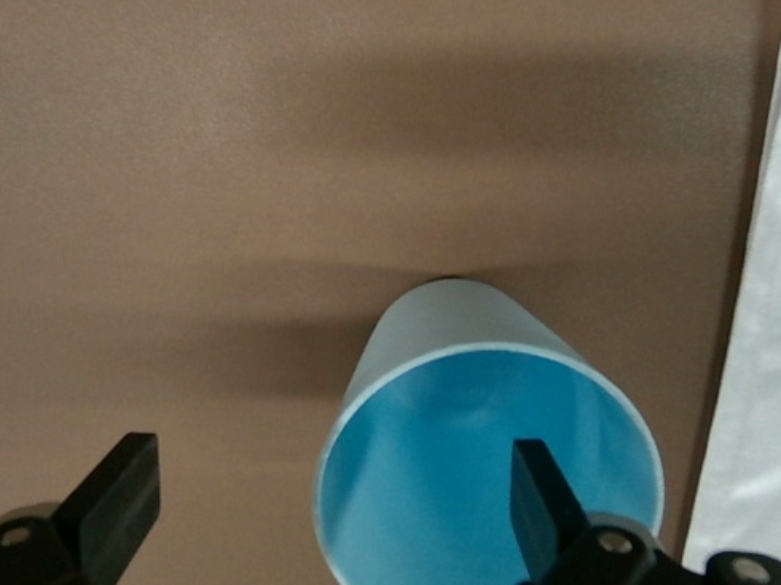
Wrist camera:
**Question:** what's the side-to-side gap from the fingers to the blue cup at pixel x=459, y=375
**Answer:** Close to 0.040 m right.

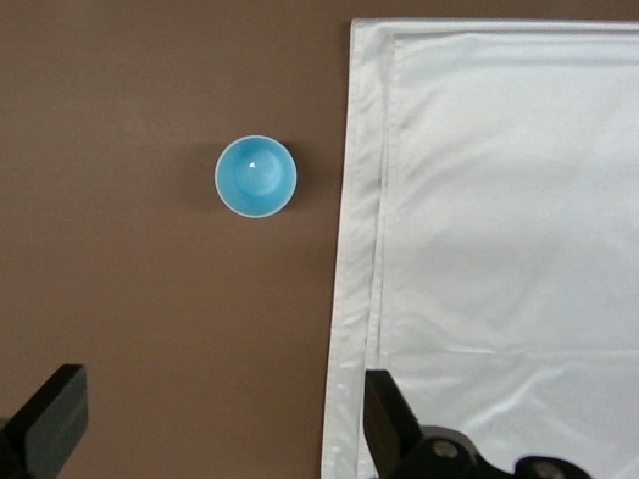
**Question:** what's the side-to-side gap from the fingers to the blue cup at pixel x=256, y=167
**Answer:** Close to 0.010 m right.

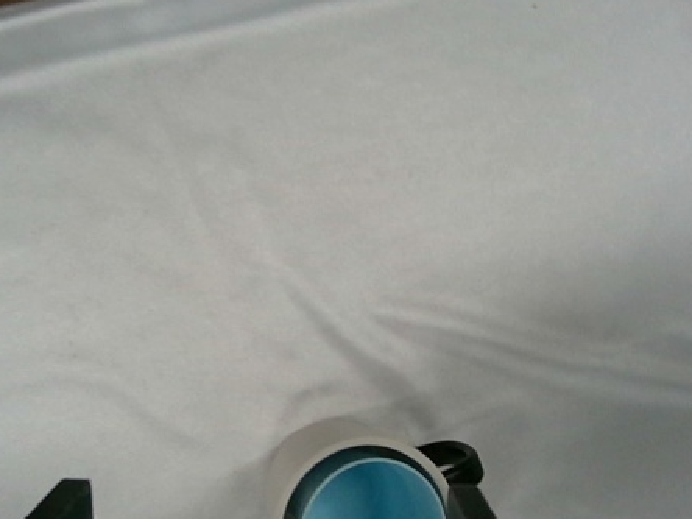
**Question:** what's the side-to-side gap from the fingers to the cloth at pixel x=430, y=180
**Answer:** Close to 0.091 m right.

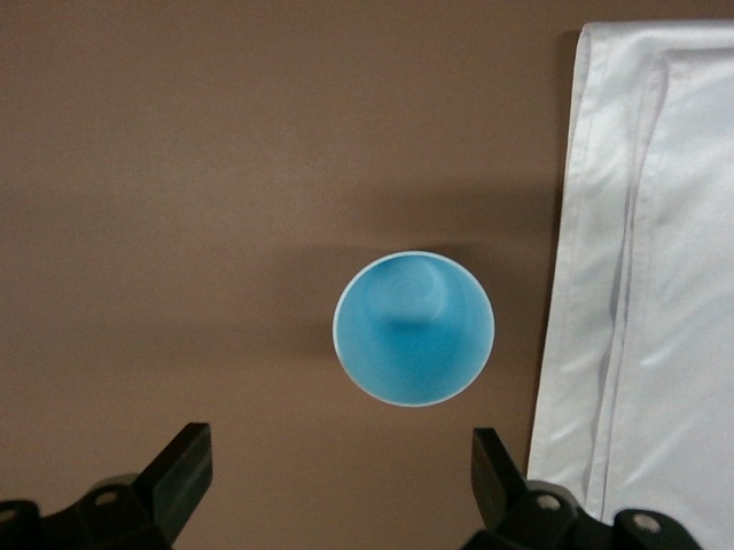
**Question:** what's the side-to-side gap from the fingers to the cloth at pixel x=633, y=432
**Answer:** Close to 0.189 m right.

